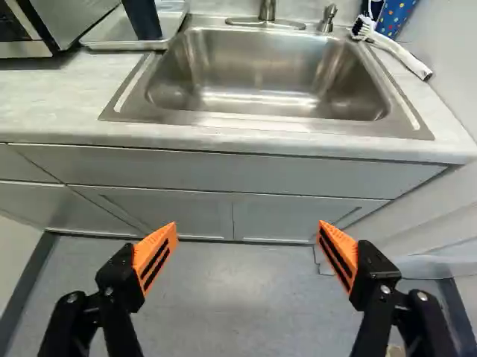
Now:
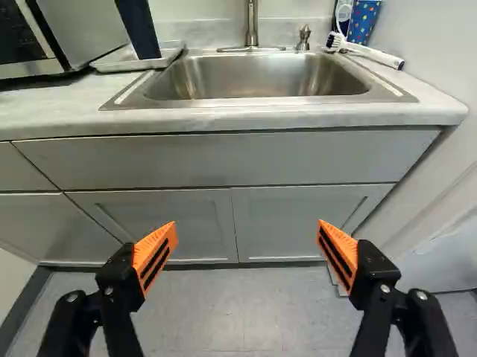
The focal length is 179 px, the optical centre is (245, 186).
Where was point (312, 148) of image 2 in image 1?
[318, 171]
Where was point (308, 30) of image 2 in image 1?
[334, 10]
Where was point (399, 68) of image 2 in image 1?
[424, 80]
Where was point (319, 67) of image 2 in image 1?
[339, 58]
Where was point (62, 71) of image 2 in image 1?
[50, 53]
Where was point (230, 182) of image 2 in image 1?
[233, 188]
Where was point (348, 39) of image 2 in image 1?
[377, 28]
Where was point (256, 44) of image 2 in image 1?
[272, 19]
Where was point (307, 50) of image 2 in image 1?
[329, 32]
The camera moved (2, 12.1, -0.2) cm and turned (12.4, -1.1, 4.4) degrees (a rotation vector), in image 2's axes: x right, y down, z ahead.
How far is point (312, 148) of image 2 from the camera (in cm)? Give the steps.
Same point in image 1: (318, 171)
Lens distortion: small
Corrected for the turn = (318, 171) rotated by (-12.4, 1.1, -4.4) degrees = (322, 204)
Disparity in y = 204 - 148 = 56 px
Pixels from centre = 204 - 186 = 18 px
Depth = (focal length * move down - pixels from centre * move ahead) / disparity = (179 * 12.1 - 18 * (-0.2)) / 56 = (2165.9 - (-3.6)) / 56 = 2169.5 / 56 = 38.7 cm
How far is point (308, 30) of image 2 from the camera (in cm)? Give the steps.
Same point in image 1: (334, 10)
Lens distortion: too large to triangulate
Estimated depth: about 61.7 cm
